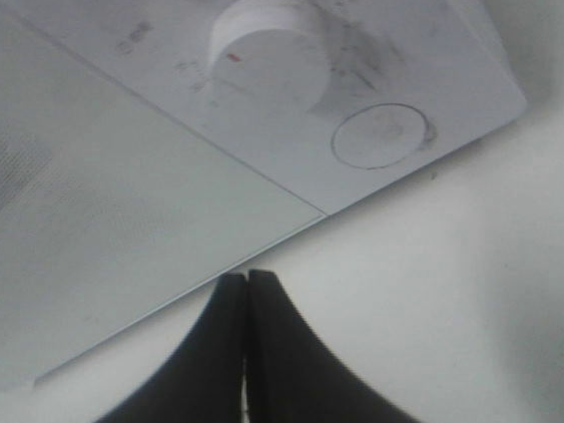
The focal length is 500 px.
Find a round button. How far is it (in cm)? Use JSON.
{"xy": [383, 136], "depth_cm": 19.3}
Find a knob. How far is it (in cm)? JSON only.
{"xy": [269, 43], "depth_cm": 13.9}
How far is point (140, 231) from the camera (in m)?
0.242
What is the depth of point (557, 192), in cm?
18.4
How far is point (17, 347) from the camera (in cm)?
35.4
